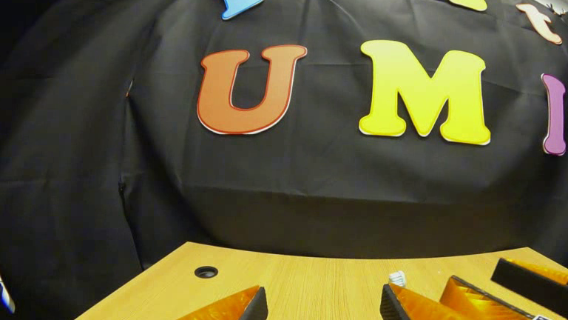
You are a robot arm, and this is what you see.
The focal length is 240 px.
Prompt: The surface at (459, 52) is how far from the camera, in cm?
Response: About 44.6 cm from the camera.

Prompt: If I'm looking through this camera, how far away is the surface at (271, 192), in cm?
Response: Around 50.6 cm.

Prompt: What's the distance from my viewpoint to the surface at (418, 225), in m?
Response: Its depth is about 0.443 m.

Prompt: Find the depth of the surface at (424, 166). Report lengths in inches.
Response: It's about 17.7 in away.

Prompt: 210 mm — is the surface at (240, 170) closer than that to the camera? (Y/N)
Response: N.

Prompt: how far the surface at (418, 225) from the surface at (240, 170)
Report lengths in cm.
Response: Straight line: 42.4 cm.

